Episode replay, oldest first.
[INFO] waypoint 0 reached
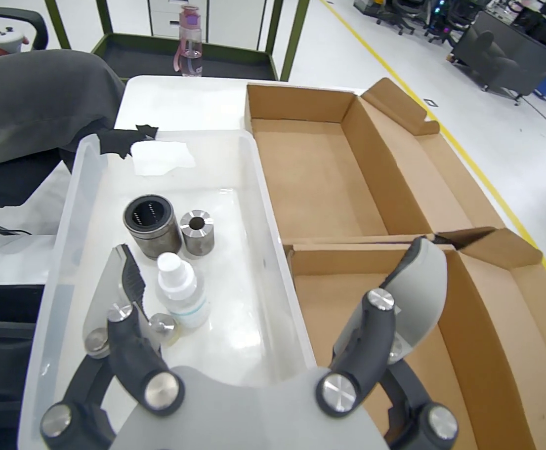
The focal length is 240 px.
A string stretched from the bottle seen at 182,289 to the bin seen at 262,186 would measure 5.2 in.
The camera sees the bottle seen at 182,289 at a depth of 7.7 in.
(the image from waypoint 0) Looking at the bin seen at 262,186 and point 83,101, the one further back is point 83,101.
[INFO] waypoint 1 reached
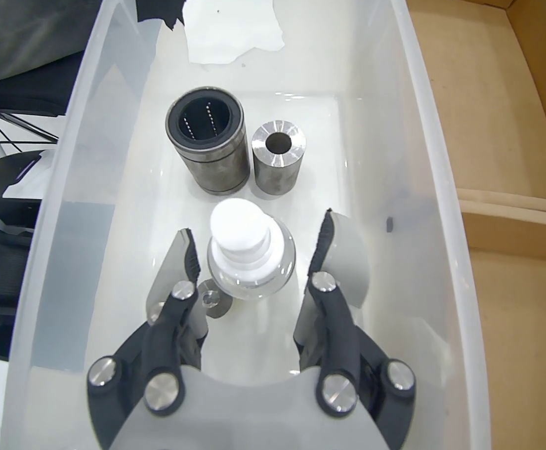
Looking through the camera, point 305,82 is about 9.1 in away.
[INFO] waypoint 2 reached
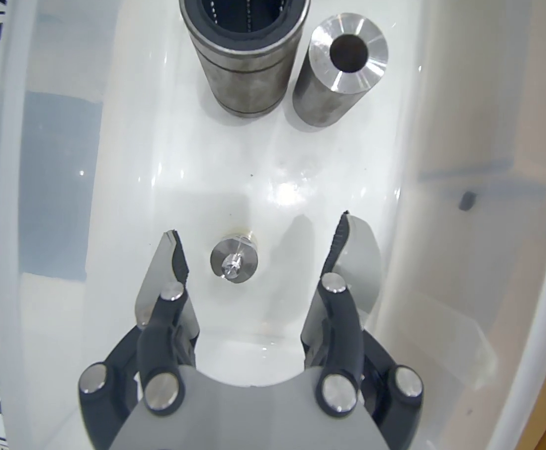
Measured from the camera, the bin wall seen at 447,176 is 5.4 in away.
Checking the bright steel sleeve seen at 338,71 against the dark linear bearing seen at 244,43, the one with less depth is the dark linear bearing.
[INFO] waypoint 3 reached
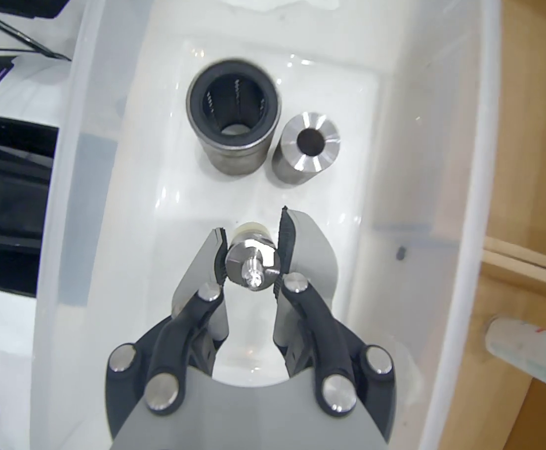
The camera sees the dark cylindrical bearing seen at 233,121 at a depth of 7.2 in.
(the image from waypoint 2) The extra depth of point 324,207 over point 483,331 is 2.7 in.
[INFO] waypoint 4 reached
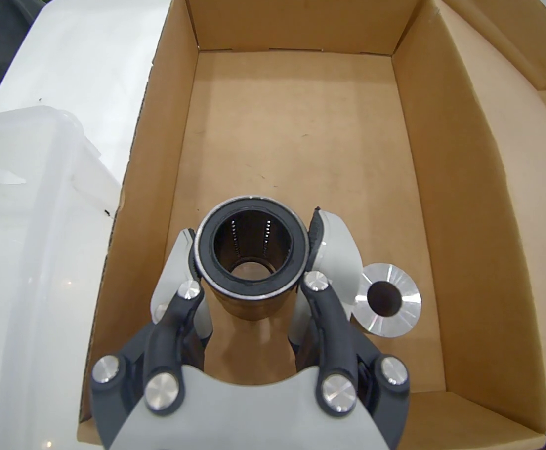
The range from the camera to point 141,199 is 5.5 in.
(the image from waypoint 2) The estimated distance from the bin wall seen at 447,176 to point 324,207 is 2.9 in.
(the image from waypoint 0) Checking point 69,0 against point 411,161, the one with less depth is point 411,161.
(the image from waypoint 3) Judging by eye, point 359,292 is 8.0 in from the camera.
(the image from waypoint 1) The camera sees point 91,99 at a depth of 5.1 in.
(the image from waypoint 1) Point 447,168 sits 4.4 in from the camera.
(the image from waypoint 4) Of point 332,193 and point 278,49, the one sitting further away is point 278,49.
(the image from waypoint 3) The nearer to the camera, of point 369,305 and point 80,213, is point 80,213.
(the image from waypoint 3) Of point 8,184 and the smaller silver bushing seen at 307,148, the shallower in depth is the smaller silver bushing seen at 307,148.
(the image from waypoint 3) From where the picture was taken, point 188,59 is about 7.6 in away.
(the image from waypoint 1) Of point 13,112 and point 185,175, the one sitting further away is point 13,112.
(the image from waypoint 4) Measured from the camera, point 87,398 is 3.7 in away.
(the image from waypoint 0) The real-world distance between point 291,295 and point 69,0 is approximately 145.9 in.
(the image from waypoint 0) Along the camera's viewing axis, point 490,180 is 65.9 in out.
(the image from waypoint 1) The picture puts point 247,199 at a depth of 8.4 in.
